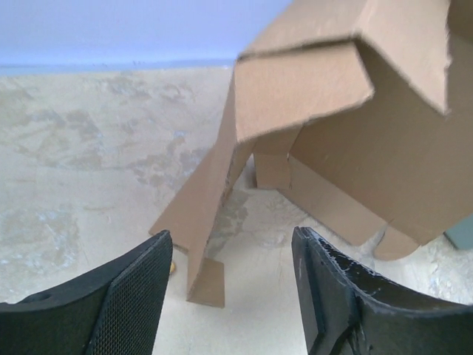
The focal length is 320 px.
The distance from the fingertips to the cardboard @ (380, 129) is 12 inches.
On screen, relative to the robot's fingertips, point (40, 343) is lower.
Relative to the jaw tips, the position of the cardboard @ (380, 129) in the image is higher.
